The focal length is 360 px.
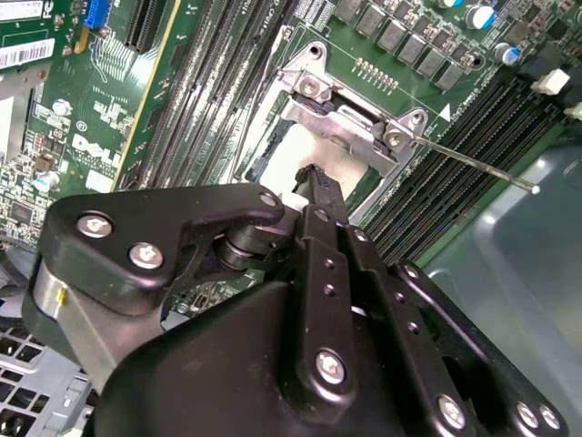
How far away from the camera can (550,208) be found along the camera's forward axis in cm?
16.3

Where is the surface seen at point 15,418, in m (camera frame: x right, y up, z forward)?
(-0.166, -0.122, 0.216)

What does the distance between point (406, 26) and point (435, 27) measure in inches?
0.49

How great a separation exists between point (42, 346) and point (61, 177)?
0.134 meters

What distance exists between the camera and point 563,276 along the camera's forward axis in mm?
144

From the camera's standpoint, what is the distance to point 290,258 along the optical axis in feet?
0.347

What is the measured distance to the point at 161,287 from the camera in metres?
0.071

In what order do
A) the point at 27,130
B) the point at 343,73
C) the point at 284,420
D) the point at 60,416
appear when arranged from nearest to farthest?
1. the point at 284,420
2. the point at 343,73
3. the point at 27,130
4. the point at 60,416

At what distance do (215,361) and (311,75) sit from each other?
129 millimetres

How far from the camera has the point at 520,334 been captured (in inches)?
5.78

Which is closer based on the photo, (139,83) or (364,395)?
(364,395)

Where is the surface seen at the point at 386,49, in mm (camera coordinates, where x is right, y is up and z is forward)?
(41, 69, 150)

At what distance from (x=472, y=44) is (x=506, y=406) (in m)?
0.139

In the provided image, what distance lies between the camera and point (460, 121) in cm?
16.7

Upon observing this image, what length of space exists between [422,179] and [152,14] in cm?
14.4

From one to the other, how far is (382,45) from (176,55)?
0.085 metres

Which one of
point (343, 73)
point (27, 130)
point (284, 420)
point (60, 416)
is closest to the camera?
point (284, 420)

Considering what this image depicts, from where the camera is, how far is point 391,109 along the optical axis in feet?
0.552

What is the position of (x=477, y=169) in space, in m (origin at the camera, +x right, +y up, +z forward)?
(0.093, 0.023, 0.178)

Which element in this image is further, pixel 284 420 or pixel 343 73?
pixel 343 73

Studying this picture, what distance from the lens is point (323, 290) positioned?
84 millimetres

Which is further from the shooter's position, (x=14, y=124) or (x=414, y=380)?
(x=14, y=124)

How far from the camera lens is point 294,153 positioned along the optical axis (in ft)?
0.572
